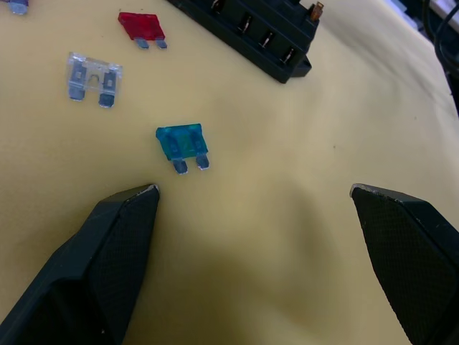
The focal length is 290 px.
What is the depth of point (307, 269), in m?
0.108
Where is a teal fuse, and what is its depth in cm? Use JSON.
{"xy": [183, 142], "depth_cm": 10.9}
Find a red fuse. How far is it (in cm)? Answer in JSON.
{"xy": [142, 26], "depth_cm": 13.3}
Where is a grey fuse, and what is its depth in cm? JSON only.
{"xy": [95, 75], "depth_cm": 10.7}
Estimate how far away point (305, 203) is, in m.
0.119
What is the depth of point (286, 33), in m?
0.159
